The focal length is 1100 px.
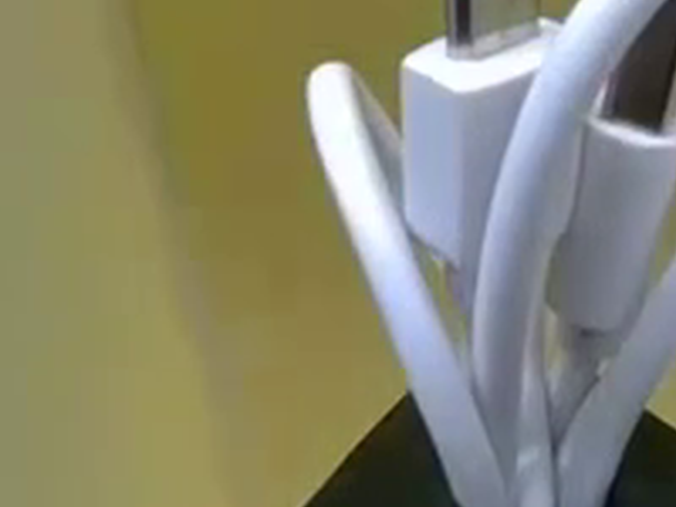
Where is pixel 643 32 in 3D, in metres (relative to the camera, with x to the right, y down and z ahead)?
(0.023, -0.017, 0.080)

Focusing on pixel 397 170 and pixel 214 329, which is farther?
pixel 214 329

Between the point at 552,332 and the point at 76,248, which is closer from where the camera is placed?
the point at 552,332

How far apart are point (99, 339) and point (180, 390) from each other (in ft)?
0.063

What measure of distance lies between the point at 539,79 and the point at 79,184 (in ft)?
0.308

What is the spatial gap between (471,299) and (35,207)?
8.0 cm

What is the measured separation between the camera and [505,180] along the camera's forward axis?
79mm

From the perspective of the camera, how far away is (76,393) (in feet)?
0.495

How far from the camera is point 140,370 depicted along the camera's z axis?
0.165m

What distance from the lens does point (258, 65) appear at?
155 millimetres

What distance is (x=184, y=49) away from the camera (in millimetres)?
157

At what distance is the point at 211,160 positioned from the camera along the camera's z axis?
0.527 ft

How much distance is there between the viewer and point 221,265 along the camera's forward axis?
164 mm

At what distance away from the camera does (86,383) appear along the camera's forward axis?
0.153 meters

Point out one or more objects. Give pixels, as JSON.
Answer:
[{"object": "white USB-C cable", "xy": [640, 86]}]

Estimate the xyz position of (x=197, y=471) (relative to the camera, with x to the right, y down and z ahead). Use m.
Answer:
(-0.022, 0.034, 0.174)

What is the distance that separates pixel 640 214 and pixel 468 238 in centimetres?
1.3
